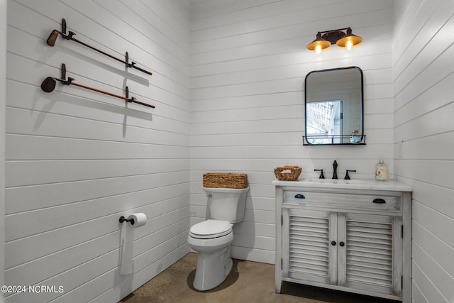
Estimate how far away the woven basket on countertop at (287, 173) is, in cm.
217.4
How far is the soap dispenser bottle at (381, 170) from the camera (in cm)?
220.1
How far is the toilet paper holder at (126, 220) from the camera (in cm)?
194.5
